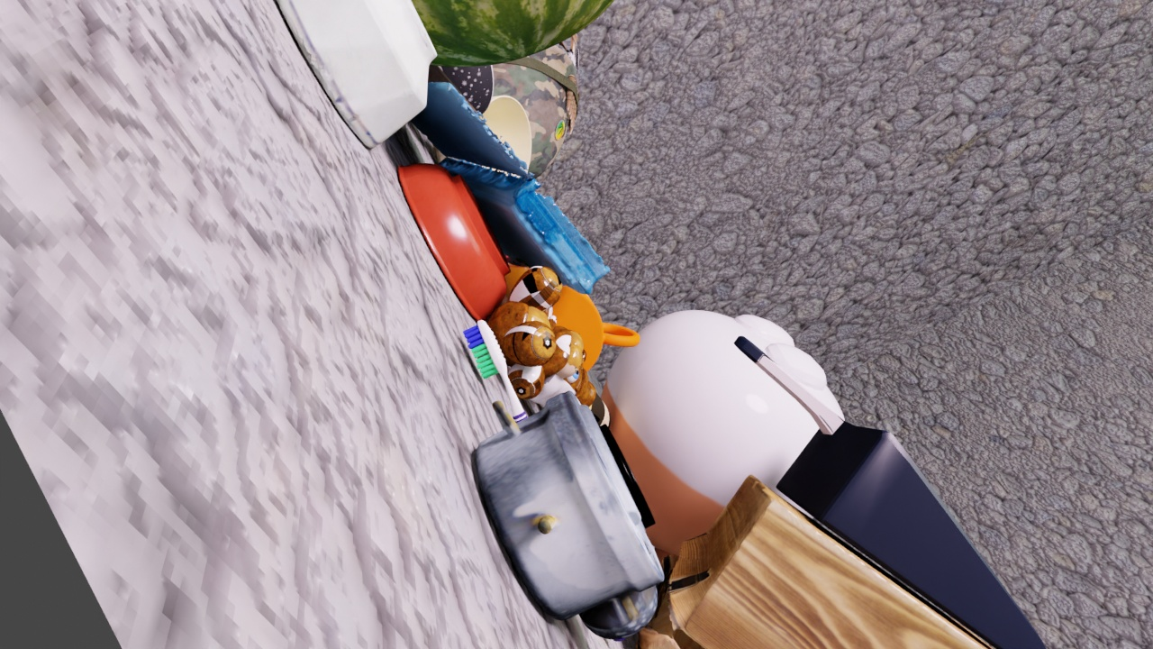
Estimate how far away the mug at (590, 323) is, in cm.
67.1
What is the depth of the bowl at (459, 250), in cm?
57.4
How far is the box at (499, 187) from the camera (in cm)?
63.5
